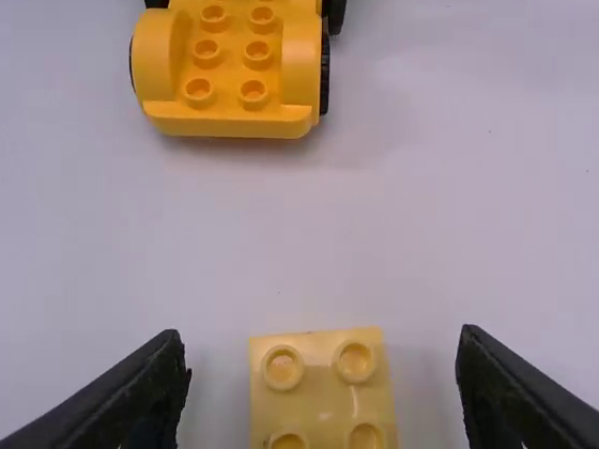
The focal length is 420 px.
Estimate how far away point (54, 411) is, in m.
0.061
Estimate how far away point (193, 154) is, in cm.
14.3
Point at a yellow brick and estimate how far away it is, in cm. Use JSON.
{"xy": [323, 390], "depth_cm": 9.4}
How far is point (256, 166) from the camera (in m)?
0.143
